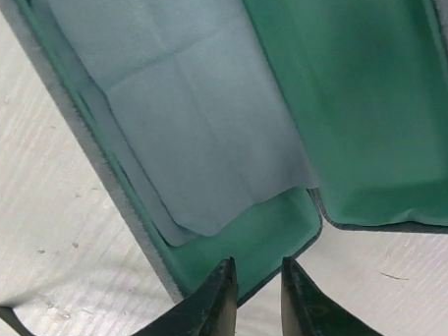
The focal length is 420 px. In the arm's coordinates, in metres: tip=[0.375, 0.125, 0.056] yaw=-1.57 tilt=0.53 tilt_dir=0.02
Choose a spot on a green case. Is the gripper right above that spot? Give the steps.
Green case: pixel (365, 41)
Spot straight below the gripper: (255, 234)
Gap right in the image ≈ 0.036 m
Gap up in the image ≈ 0.072 m
Image right, in the arm's axes = (cos(yaw), sin(yaw)) = (cos(-1.57), sin(-1.57)) = (0.001, -1.000)
Image up, in the arm's axes = (-sin(yaw), cos(yaw)) = (1.000, 0.001)
Move = gap right × image right + gap up × image up = 0.036 × (0.001, -1.000) + 0.072 × (1.000, 0.001) = (0.072, -0.036) m
Target = tip + move = (0.375, 0.125) + (0.072, -0.036) = (0.447, 0.089) m
Length of the move = √(0.072² + (-0.036)²) = 0.080 m
Lined up (within 0.02 m)? 0.080 ≥ 0.02, so no
